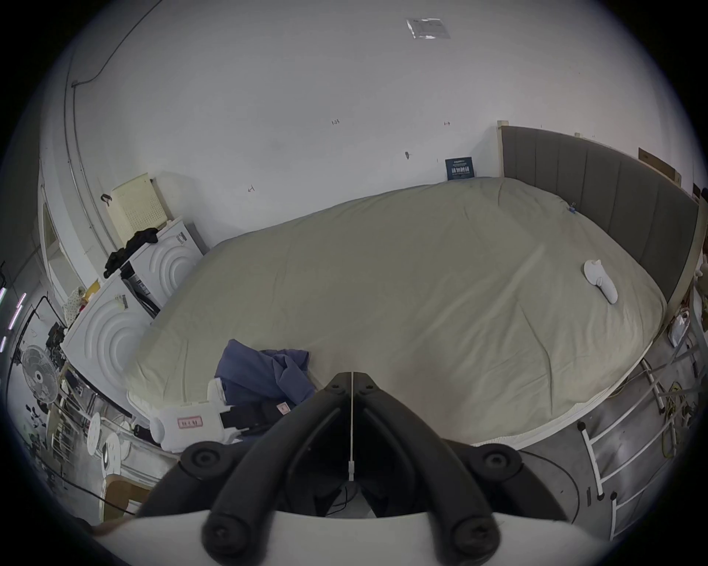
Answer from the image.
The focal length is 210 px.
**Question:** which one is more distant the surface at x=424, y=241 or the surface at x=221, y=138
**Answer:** the surface at x=221, y=138

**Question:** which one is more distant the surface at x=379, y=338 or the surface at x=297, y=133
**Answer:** the surface at x=297, y=133

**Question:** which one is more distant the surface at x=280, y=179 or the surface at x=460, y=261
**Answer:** the surface at x=280, y=179

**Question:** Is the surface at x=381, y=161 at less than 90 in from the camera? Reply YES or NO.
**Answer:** YES

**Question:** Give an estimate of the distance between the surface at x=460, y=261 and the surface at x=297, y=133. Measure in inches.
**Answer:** around 43.0 in

